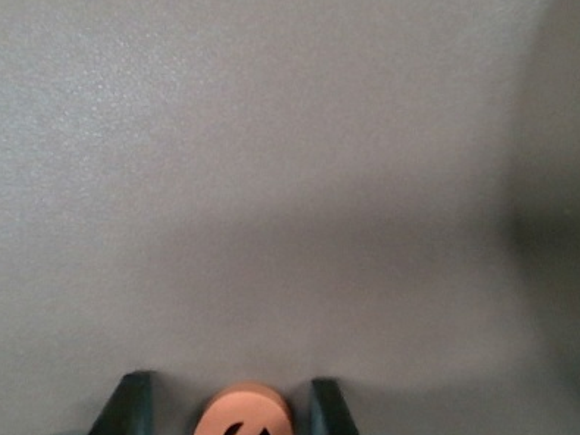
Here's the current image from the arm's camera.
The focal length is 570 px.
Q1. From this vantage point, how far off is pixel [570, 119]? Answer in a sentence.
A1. Pixel [570, 119] sits 150 mm from the camera.

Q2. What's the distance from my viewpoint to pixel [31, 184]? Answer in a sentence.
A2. Pixel [31, 184] lies at roughly 153 mm from the camera.

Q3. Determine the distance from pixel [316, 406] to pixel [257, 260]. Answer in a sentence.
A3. The estimated distance from pixel [257, 260] to pixel [316, 406] is 40 mm.

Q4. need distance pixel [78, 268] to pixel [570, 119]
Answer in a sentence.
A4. Pixel [570, 119] lies at a distance from pixel [78, 268] of about 138 mm.

